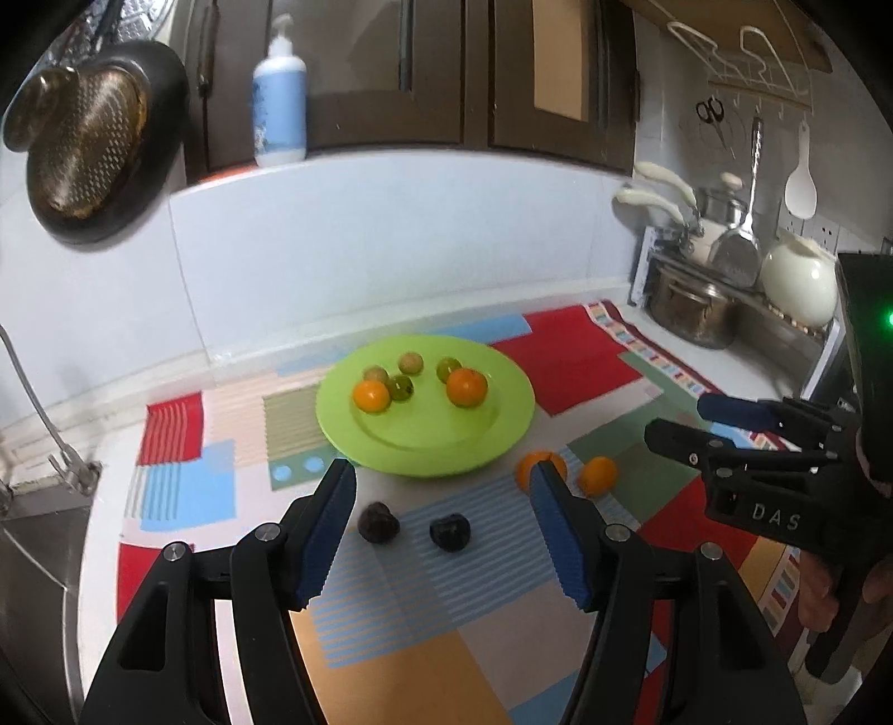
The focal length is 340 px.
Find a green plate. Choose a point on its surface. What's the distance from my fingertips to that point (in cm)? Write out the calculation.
Where the fingertips would meet: at (442, 467), depth ≈ 13.1 cm
Green plate: at (423, 436), depth ≈ 31.0 cm
Forward = object depth - fingertip depth = 31.0 - 13.1 = 17.9 cm
Right of the fingertips ≈ -1.7 cm
Down from the fingertips ≈ 1.8 cm
Total distance = √(forward² + right² + down²) = √(17.9² + (-1.7)² + 1.8²) = 18.1 cm
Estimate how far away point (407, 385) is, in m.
0.34
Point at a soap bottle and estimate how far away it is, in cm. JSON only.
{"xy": [283, 119], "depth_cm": 24.5}
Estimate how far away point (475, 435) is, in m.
0.31
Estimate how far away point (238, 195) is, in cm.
26.4
